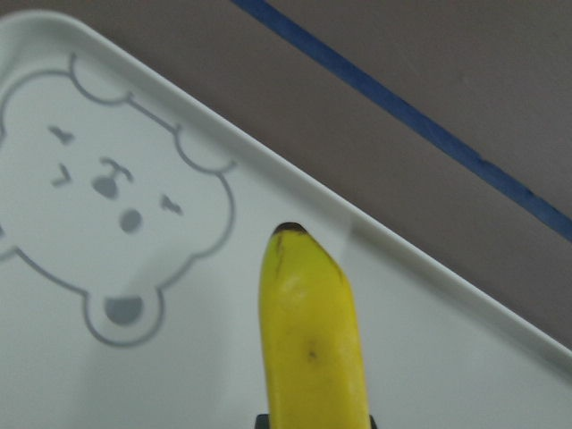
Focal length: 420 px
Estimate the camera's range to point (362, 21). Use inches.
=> 8.0 in
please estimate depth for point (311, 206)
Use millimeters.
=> 195 mm
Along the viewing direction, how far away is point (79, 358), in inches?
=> 7.1 in
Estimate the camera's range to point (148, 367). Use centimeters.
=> 18.4 cm
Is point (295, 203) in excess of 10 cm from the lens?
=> yes
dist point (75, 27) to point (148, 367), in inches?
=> 6.0 in
